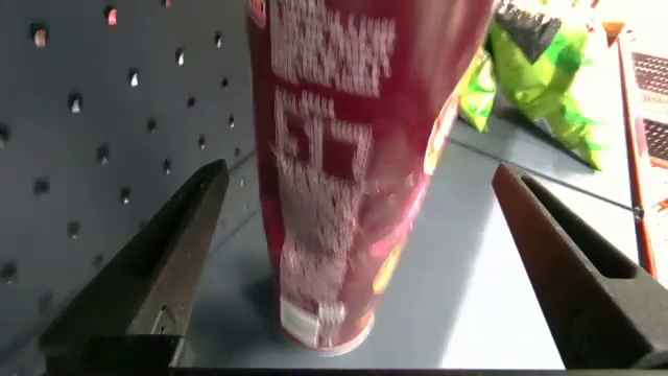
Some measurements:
Comparing how far the point at (457, 327) and the point at (555, 94) are from the camera, the nearer is the point at (457, 327).
As for the point at (498, 63) and the point at (430, 322), the farther away is the point at (498, 63).
In this image, the depth of the point at (173, 146) is roughly 17.5cm.
Relative to the camera, the point at (312, 169) sits at a depth of 9.6cm.
Seen from the camera, the point at (160, 307) lies at a depth of 7.6cm.
Straight-line distance, the point at (457, 327) to the point at (498, 63): 26.2cm.
From the point at (160, 307) to the point at (312, 169) it is 5.0cm.
